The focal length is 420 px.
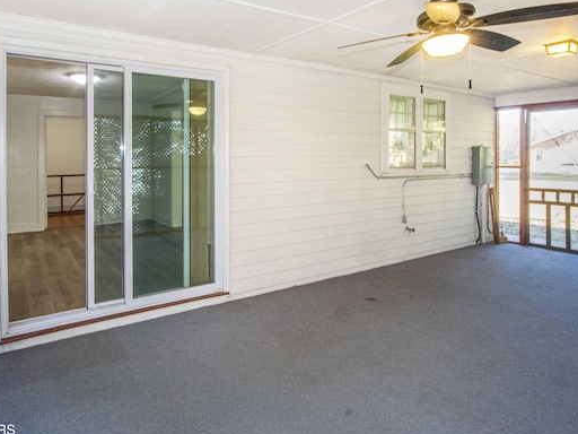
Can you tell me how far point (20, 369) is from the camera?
292cm

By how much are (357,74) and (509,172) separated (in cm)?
374

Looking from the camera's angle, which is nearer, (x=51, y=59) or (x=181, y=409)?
(x=181, y=409)

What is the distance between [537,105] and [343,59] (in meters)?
4.08

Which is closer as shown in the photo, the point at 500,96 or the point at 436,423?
the point at 436,423

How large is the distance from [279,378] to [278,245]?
1985 mm

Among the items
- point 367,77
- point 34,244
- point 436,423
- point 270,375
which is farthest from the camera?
point 34,244

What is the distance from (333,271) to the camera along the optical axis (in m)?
5.25

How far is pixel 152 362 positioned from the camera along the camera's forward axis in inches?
120

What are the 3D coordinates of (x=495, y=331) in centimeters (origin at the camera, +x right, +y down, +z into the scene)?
(174, 97, 366)

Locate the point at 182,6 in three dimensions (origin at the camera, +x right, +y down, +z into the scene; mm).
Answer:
(-763, -1504, 2982)

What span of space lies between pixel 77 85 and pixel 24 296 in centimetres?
352

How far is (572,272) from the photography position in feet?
18.2

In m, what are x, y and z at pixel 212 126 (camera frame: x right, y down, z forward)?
(-0.76, -0.91, 4.19)

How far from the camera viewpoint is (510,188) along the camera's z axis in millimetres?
7374

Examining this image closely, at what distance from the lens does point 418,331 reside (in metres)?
3.66

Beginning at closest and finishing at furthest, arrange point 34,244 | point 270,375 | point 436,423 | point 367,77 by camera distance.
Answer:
point 436,423
point 270,375
point 367,77
point 34,244

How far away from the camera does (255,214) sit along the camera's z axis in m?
4.49

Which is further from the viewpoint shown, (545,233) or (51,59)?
(545,233)

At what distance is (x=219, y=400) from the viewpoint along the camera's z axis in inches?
102

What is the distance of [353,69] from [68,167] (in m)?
9.36

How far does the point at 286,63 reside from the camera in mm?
4568

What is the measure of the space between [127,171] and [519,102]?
6.34 m
